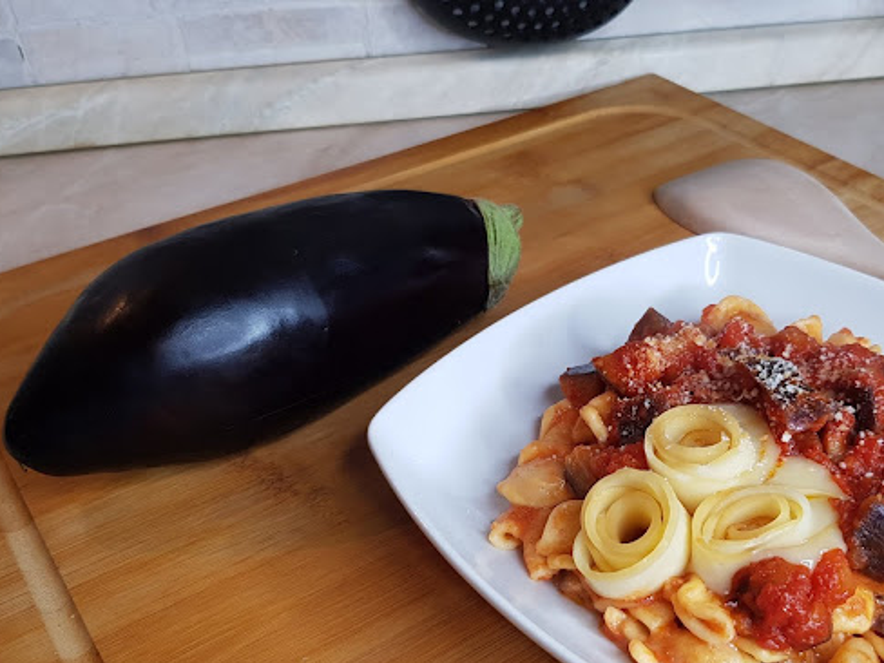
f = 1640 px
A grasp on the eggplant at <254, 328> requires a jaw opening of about 7.4cm.
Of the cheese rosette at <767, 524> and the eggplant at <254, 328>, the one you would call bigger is the eggplant.
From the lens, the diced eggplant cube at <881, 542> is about 48.1cm away.
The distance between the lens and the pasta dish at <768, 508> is 49.2cm.
